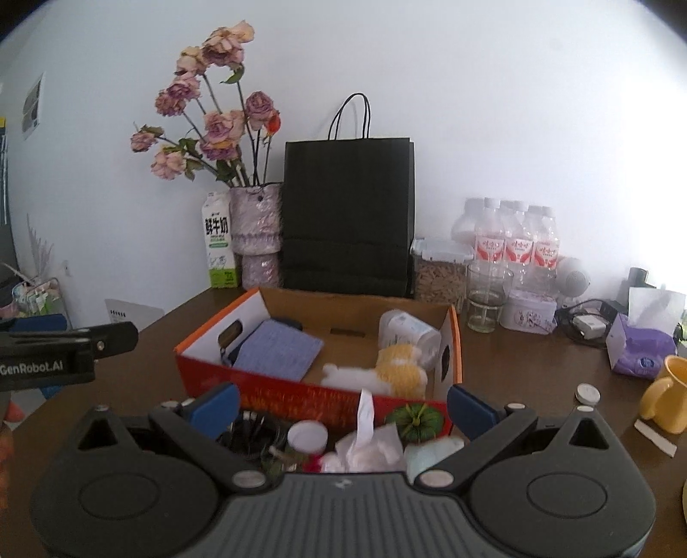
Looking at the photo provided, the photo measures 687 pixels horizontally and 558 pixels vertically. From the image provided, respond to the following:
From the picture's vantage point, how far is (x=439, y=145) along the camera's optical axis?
568mm

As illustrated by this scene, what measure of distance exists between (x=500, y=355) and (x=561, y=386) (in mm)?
116

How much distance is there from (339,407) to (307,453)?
0.056 metres

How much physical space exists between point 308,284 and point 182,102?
19.46 inches

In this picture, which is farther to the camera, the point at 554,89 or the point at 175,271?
the point at 175,271

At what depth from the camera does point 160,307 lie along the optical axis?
3.298 feet

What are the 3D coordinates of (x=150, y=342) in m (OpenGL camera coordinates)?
(-0.356, -0.060, -0.509)

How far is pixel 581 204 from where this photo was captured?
20.17 inches

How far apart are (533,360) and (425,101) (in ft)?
1.742

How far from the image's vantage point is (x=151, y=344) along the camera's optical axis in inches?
19.75

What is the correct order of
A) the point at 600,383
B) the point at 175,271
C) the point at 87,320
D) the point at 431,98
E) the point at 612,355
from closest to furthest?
the point at 600,383
the point at 612,355
the point at 431,98
the point at 175,271
the point at 87,320

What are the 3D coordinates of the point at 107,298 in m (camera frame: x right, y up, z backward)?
(-1.025, 0.051, -1.110)

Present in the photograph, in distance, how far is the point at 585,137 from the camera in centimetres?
44.9

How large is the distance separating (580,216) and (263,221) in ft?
2.229

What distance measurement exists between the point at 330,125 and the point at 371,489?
70.9cm

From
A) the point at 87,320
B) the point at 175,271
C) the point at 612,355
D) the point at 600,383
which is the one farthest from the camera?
the point at 87,320

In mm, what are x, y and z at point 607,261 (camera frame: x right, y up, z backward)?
(594, 109, -533)

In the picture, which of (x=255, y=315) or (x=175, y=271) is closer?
(x=255, y=315)

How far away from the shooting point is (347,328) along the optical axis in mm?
532

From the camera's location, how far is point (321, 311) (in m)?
0.532

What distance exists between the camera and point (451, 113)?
1.742ft

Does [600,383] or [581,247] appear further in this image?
[581,247]

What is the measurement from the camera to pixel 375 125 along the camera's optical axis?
1.927 ft
